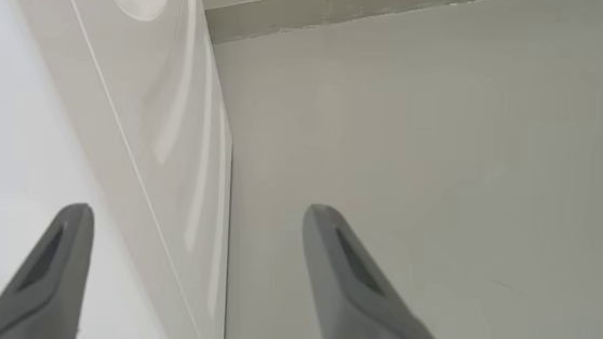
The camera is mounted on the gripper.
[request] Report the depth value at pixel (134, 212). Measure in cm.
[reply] 28.1cm.
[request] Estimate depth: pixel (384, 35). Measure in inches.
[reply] 37.2in.
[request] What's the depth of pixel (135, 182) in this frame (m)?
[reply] 0.288m.
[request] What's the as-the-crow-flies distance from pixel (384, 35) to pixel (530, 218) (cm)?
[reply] 44.3cm.
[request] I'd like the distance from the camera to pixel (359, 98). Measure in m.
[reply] 0.812m.
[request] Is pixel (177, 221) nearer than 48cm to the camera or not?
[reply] Yep.
